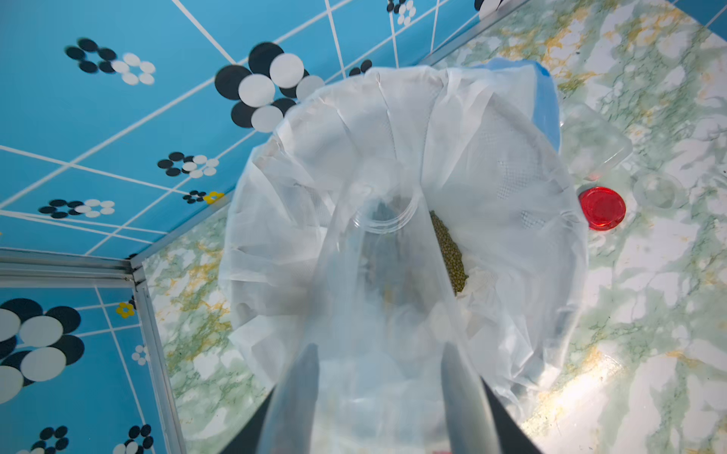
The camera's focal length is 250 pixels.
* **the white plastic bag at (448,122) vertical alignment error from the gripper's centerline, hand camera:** 55 millimetres up
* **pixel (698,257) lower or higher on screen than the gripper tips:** higher
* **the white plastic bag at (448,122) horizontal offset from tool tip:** 62 millimetres to the right
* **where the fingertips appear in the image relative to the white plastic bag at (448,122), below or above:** below
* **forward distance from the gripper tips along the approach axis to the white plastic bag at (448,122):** 165 millimetres
